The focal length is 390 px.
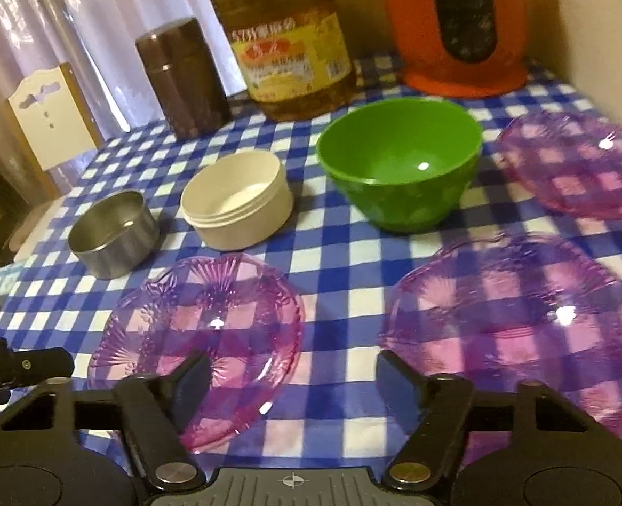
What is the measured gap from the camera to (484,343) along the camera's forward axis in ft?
0.84

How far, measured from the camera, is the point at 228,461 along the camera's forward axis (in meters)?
0.24

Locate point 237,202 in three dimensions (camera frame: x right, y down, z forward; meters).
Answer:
(-0.084, -0.059, 0.453)

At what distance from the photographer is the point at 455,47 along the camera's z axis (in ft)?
1.45

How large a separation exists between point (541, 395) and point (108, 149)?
0.83 meters

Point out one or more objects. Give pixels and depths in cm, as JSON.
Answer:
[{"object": "row mid-table", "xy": [336, 261], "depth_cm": 35.4}, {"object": "green bowl", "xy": [400, 160], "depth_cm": 39.6}]

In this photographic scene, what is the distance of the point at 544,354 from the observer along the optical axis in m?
0.24

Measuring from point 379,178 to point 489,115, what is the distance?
204mm

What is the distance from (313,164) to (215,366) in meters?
0.27

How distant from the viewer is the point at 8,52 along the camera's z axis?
1.25 metres

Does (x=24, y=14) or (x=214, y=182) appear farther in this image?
(x=24, y=14)

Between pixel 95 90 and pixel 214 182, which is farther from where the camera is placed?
pixel 95 90

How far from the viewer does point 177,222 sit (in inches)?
18.36

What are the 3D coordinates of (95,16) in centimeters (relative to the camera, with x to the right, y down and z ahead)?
(-86.6, -97.8, 124.3)

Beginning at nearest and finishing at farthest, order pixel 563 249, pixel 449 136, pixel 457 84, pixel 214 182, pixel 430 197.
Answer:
pixel 563 249 → pixel 430 197 → pixel 449 136 → pixel 214 182 → pixel 457 84

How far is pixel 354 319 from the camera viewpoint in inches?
11.99

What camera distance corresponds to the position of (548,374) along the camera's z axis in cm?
22.5

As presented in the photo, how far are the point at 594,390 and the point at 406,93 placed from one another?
48.2cm
